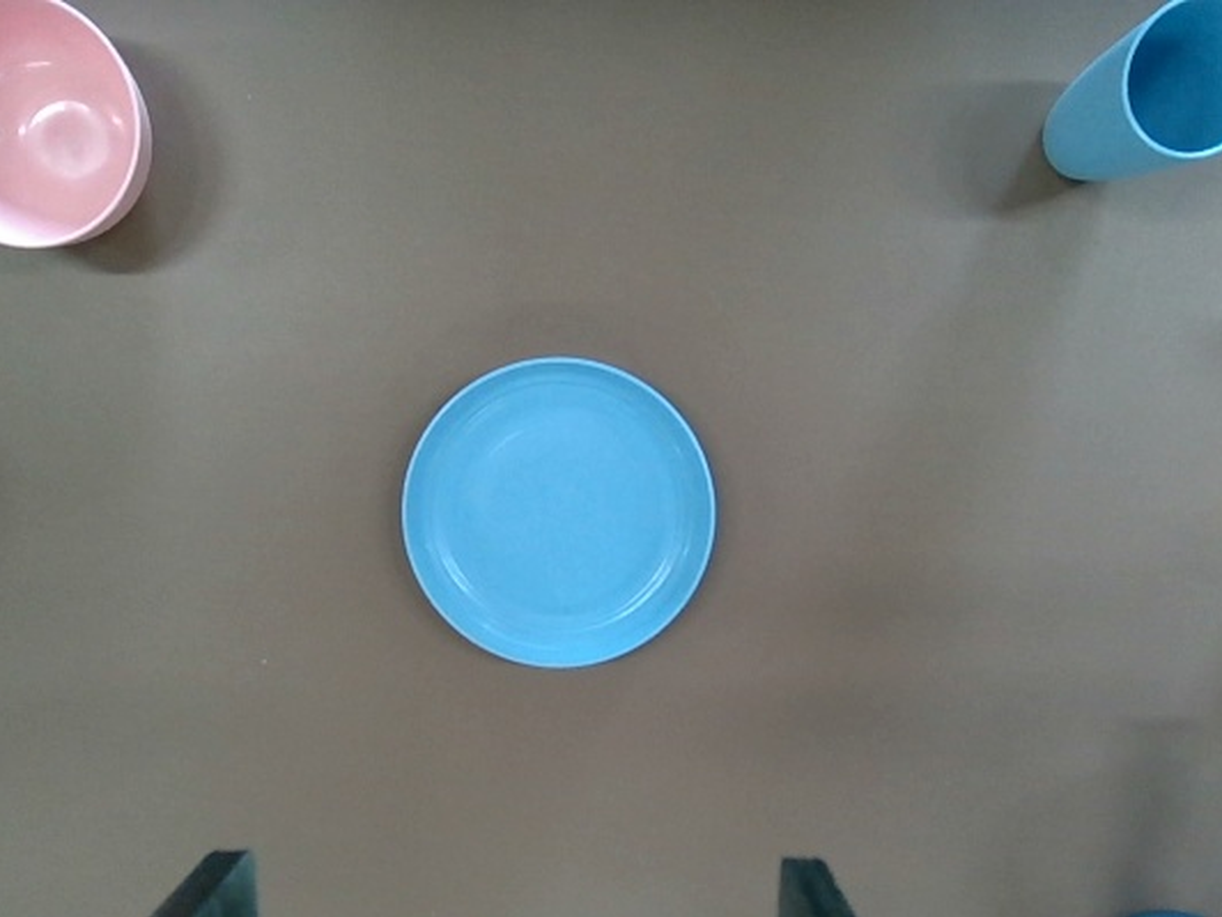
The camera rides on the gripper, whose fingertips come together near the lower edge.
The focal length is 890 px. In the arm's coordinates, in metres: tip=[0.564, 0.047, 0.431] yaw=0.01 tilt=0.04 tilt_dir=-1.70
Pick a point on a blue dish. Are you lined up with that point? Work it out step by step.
Blue dish: pixel (559, 511)
Where the gripper would land: (565, 545)
Gap right in the image: about -0.004 m
Gap up in the image: about 0.023 m
Image right, in the arm's axes = (cos(yaw), sin(yaw)) = (cos(0.01), sin(0.01)) = (1.000, 0.010)
Image up, in the arm's axes = (-sin(yaw), cos(yaw)) = (-0.010, 1.000)
Move = gap right * image right + gap up * image up = -0.004 * (1.000, 0.010) + 0.023 * (-0.010, 1.000) = (-0.004, 0.023) m
Goal = tip + move = (0.564, 0.047) + (-0.004, 0.023) = (0.560, 0.070) m
Length of the move = sqrt((-0.004)^2 + 0.023^2) = 0.023 m
Lined up (within 0.02 m)? 0.023 >= 0.02, so no
